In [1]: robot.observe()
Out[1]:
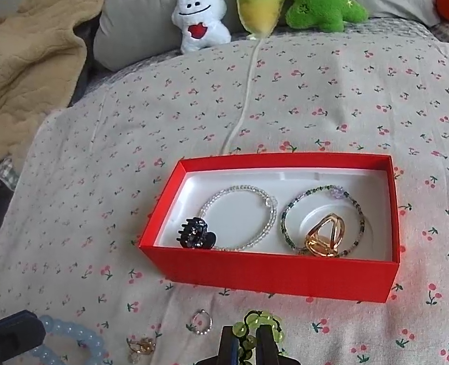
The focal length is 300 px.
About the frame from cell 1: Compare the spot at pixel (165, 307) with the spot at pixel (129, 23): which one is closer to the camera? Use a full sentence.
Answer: For the spot at pixel (165, 307) versus the spot at pixel (129, 23), closer to the camera is the spot at pixel (165, 307).
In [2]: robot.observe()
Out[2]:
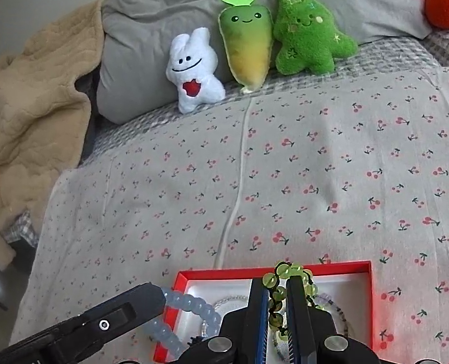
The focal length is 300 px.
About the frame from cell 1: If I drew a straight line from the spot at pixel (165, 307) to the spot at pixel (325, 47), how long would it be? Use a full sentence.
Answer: The direct distance between the spot at pixel (165, 307) and the spot at pixel (325, 47) works out to 39.4 cm.
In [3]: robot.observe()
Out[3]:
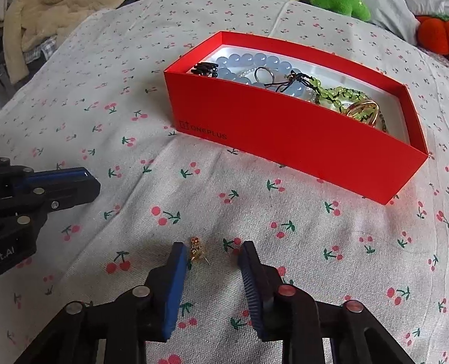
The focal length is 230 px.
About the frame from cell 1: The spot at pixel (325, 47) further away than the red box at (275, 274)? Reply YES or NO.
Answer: YES
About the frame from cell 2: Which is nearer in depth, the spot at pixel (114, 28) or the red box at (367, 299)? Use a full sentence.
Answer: Between the spot at pixel (114, 28) and the red box at (367, 299), the one more in the foreground is the red box at (367, 299).
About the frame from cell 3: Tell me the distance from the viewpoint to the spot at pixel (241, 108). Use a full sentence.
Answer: The z-distance from the camera to the spot at pixel (241, 108) is 13.4 cm.
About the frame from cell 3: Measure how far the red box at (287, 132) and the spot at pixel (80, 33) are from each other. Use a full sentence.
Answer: A straight line from the red box at (287, 132) to the spot at pixel (80, 33) would be 66.2 cm long.
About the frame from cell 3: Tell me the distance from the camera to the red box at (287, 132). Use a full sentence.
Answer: The red box at (287, 132) has a depth from the camera of 13.3 cm.
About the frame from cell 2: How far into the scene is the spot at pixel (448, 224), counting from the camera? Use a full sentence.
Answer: Measured from the camera, the spot at pixel (448, 224) is 22.8 cm away.
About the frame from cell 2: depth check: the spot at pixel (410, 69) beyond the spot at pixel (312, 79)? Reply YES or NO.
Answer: NO
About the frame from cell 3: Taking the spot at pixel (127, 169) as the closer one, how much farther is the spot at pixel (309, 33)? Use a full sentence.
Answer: The difference in camera distance, the spot at pixel (309, 33) minus the spot at pixel (127, 169), is 13.2 cm.
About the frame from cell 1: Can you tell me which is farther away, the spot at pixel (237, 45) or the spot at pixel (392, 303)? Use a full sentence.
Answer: Of the spot at pixel (237, 45) and the spot at pixel (392, 303), the one with the larger depth is the spot at pixel (237, 45).
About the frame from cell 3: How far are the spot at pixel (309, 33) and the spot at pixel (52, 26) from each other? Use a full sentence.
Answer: The straight-line distance between the spot at pixel (309, 33) and the spot at pixel (52, 26) is 88.6 cm.
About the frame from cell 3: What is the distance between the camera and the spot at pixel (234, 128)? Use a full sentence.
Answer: The distance between the camera and the spot at pixel (234, 128) comes out to 15.0 cm.
